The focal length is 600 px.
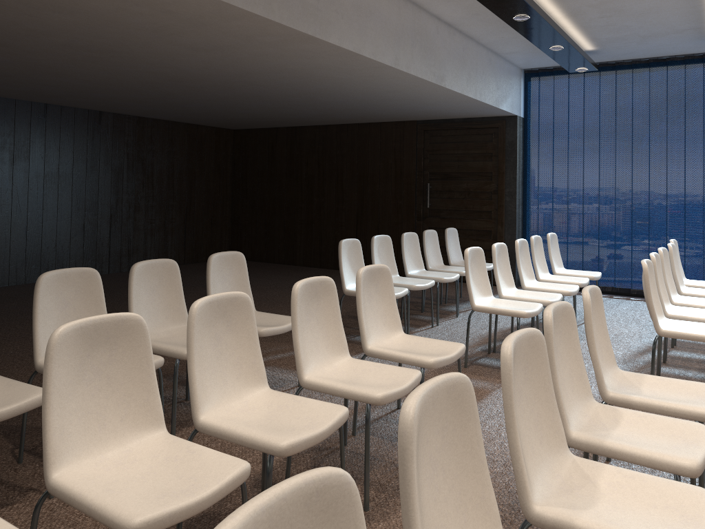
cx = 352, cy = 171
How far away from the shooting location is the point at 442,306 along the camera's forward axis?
7.06m

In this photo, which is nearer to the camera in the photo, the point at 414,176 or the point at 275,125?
the point at 414,176

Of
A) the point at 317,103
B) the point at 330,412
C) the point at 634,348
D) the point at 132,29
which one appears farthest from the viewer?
the point at 317,103

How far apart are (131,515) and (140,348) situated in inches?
25.0

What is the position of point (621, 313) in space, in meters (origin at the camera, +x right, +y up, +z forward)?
(3.06, -1.62, 6.86)

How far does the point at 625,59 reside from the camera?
8.04 m

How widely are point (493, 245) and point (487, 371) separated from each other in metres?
1.13

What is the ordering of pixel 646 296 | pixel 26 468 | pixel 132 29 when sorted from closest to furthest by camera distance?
pixel 26 468
pixel 646 296
pixel 132 29

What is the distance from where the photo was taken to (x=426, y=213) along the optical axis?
934 centimetres

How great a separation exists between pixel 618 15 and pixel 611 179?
2783 mm

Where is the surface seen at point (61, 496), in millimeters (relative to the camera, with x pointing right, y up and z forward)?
(-832, -929, 1726)

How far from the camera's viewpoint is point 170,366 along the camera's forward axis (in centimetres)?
451

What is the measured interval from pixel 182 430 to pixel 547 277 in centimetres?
429

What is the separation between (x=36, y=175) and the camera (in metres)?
8.23

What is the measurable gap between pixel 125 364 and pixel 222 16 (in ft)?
8.23

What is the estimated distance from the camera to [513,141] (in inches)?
340

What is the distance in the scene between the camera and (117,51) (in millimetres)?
5039

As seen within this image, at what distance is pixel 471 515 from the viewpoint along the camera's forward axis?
144 cm

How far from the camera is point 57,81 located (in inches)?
259

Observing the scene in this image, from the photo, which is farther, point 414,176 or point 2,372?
point 414,176

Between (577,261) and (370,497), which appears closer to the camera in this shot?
(370,497)

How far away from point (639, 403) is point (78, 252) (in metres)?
8.10

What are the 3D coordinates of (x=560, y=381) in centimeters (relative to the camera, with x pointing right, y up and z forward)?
(81, -82, 236)
